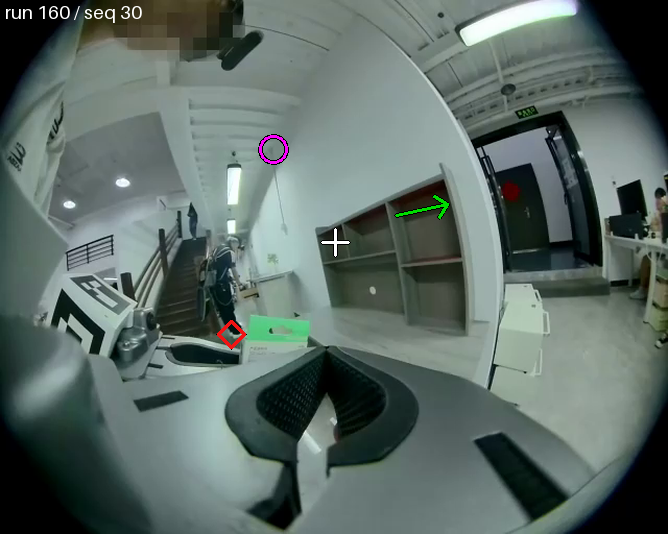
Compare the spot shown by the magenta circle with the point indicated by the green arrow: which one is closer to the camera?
the point indicated by the green arrow
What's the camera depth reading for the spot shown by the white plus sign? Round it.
~4 feet
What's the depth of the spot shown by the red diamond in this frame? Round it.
~6 feet
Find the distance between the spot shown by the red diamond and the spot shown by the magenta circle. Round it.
~8 feet
